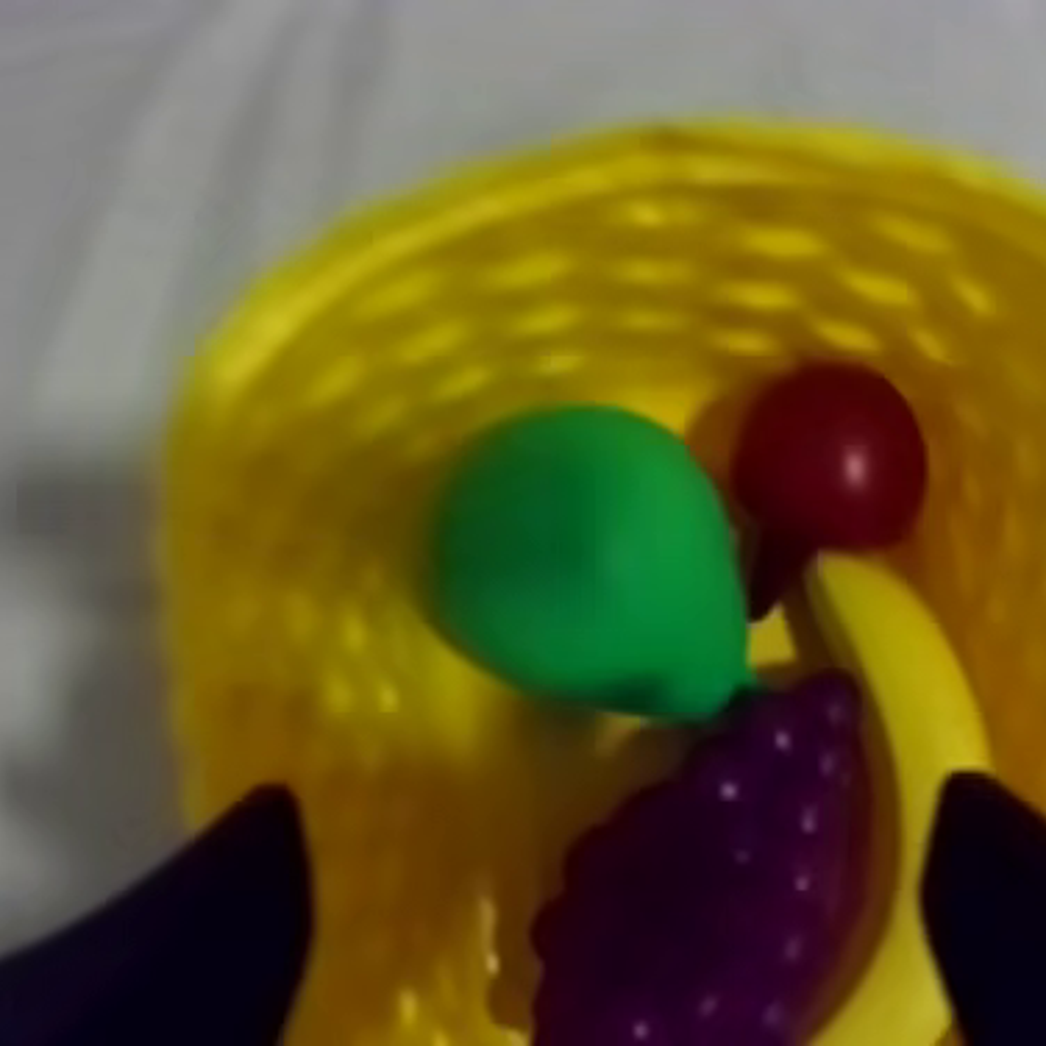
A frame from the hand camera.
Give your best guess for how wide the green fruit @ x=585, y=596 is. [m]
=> Approx. 0.070 metres
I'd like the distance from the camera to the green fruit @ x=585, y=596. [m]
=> Approx. 0.232 metres
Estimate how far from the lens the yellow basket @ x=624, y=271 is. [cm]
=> Approx. 23.2 centimetres
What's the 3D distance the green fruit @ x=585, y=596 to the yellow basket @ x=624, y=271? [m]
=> Approx. 0.072 metres
